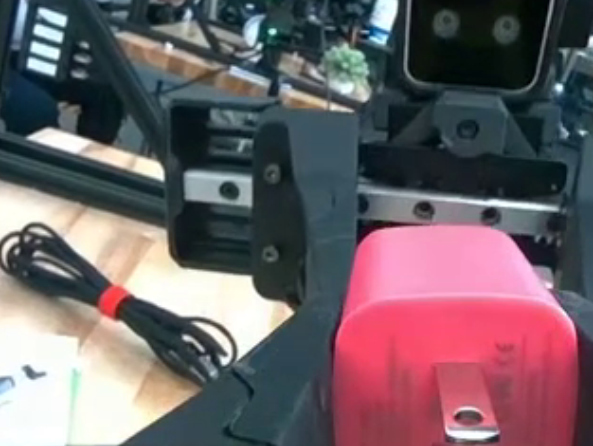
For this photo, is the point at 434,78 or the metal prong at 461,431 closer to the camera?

The metal prong at 461,431.

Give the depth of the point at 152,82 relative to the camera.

159.4 cm.

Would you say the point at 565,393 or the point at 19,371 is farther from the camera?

The point at 19,371.

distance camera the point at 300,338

8.6 cm.

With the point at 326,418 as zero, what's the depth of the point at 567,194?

8.8 cm.

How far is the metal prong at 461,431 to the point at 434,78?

14.3 cm.

